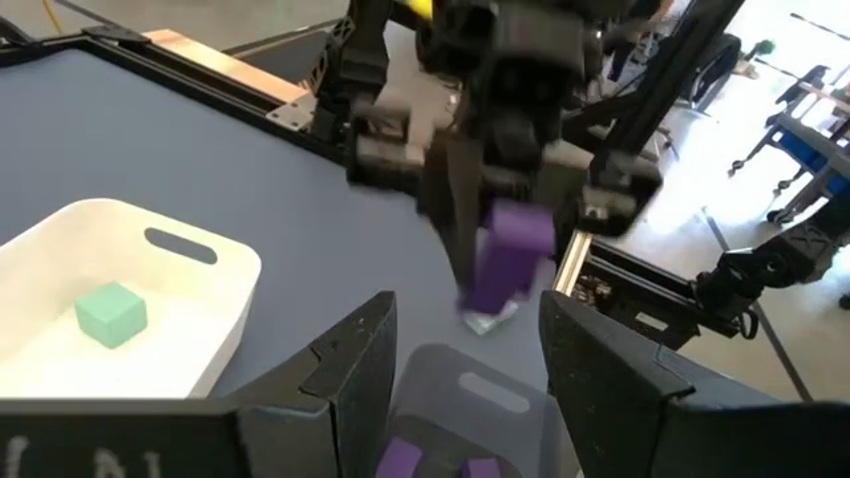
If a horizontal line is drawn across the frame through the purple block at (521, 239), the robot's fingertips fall below it.
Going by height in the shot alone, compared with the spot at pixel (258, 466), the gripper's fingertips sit higher.
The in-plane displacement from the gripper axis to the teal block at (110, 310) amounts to 9 inches left and 4 inches down.
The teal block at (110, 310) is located 12 inches from the end effector's fingertips.
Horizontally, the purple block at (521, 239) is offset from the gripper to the right.
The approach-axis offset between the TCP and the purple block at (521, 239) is 3 inches.
